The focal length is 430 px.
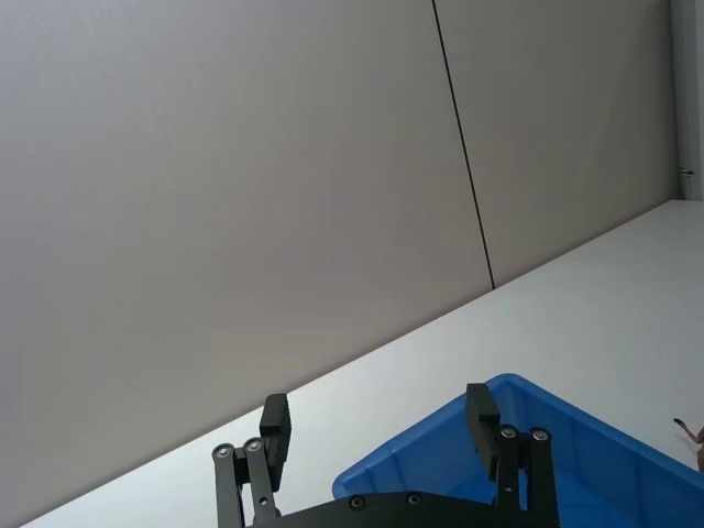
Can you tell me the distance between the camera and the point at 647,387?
0.36 meters

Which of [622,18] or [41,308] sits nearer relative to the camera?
[41,308]

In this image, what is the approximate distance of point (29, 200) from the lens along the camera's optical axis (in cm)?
39.2

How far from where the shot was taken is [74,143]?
396 millimetres

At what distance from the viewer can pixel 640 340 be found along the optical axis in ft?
1.36

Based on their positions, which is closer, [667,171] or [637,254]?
[637,254]

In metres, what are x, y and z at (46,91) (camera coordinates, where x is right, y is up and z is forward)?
(-0.270, 0.154, 0.380)

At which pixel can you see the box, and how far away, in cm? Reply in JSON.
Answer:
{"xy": [583, 451], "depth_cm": 30.2}

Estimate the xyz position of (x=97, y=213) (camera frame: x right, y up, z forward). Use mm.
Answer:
(-247, 51, 417)

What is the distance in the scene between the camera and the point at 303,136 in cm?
48.5

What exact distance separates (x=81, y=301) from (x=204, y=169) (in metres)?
0.18

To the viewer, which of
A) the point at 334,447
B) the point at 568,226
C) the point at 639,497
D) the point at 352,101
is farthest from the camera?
the point at 568,226

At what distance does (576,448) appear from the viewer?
1.002ft

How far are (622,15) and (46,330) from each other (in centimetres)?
83.8

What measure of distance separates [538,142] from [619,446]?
46.1 centimetres

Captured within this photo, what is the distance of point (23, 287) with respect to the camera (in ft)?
1.33

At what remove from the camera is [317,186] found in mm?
505

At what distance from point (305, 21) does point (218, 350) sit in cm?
37.6
